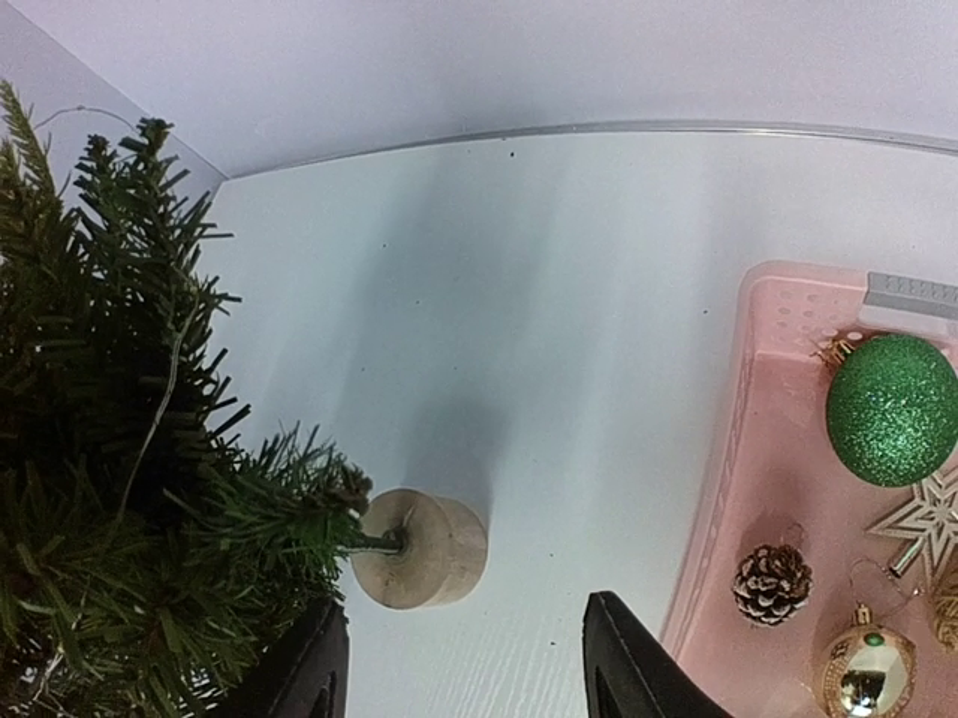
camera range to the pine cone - 8 in
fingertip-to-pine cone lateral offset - 6 in to the right
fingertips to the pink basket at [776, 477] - 9 in
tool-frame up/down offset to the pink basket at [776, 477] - 3 in down
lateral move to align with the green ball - 8 in to the right
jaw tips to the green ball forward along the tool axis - 4 in
